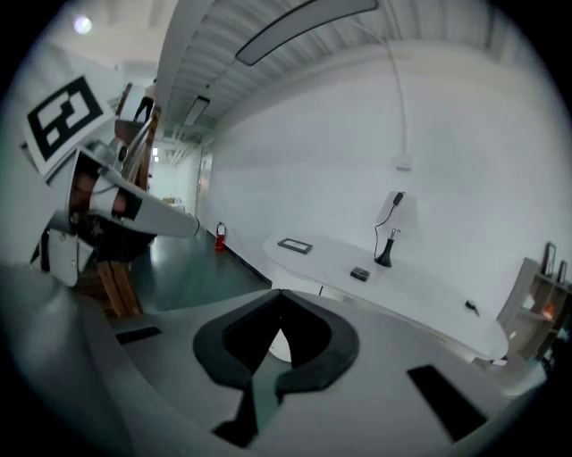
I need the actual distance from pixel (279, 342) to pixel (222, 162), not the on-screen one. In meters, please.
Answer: Around 2.603 m
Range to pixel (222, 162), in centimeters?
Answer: Around 216.4 cm
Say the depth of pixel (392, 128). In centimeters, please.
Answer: Around 62.5 cm
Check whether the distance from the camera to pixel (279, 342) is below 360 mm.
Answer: No
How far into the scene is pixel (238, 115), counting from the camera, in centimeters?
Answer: Around 185.9 cm
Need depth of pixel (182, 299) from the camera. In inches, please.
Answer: Around 39.7 in
